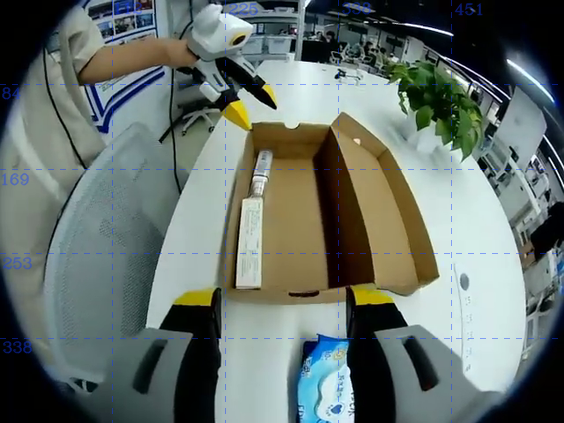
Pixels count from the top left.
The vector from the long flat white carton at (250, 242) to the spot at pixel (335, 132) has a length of 25 cm.
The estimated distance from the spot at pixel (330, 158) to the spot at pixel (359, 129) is 10 cm.
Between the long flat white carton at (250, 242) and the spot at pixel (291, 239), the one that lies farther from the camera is the spot at pixel (291, 239).
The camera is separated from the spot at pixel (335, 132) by 32 cm.
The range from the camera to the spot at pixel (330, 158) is 32 cm.
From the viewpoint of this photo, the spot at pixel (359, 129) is 33 cm away.
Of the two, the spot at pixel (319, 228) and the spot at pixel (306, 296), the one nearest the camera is the spot at pixel (306, 296).
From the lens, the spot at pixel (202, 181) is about 35 cm away.
